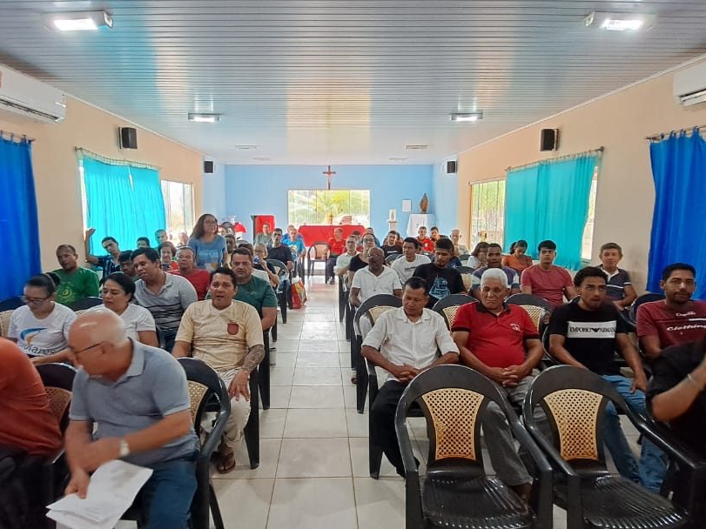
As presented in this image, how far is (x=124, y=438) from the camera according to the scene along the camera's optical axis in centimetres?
172

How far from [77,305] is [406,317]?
8.57 feet

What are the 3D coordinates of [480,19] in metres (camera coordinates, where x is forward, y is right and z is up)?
(3.03, 0.82, 1.57)

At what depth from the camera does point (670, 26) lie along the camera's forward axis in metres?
3.17

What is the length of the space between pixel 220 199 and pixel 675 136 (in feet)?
37.0

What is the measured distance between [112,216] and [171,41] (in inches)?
135

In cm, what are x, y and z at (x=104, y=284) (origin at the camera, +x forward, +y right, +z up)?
(307, -163, -13)

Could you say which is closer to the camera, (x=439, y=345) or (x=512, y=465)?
(x=512, y=465)

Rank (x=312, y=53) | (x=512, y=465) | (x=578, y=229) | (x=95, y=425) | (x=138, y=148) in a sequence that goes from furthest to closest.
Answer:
(x=138, y=148) → (x=578, y=229) → (x=312, y=53) → (x=512, y=465) → (x=95, y=425)

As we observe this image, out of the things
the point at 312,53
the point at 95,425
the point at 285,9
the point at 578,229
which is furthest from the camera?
the point at 578,229

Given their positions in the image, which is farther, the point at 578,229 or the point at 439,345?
the point at 578,229

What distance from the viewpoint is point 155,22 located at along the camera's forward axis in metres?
3.01

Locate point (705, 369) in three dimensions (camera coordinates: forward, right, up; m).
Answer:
(1.88, 1.38, -0.41)

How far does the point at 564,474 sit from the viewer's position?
1.88 meters

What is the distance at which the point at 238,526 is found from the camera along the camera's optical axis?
7.62 feet

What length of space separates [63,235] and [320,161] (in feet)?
28.8

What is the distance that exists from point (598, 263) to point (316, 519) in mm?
4435

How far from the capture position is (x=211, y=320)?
309cm

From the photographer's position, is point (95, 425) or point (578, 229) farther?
point (578, 229)

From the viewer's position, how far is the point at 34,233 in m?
4.47

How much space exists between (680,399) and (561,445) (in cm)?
54

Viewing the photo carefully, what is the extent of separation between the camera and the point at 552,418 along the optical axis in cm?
220

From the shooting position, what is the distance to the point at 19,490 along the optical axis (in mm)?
1721
